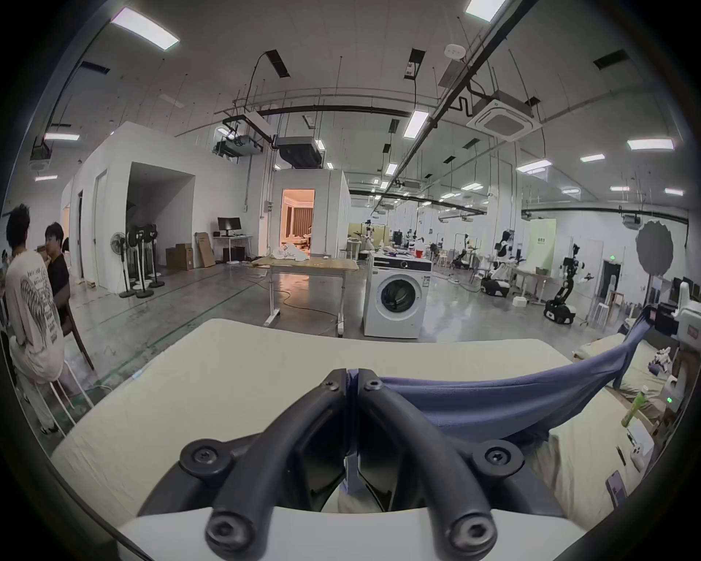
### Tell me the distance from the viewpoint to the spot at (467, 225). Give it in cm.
roughly 736.8 centimeters

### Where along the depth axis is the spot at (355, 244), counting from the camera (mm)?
roughly 7022 millimeters

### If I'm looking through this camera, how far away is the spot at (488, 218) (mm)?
roughly 6088 millimeters

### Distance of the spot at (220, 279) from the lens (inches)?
roughly 142.2 inches

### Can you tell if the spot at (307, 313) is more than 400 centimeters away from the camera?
no

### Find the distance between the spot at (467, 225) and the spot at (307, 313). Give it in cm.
roughly 760.9 centimeters

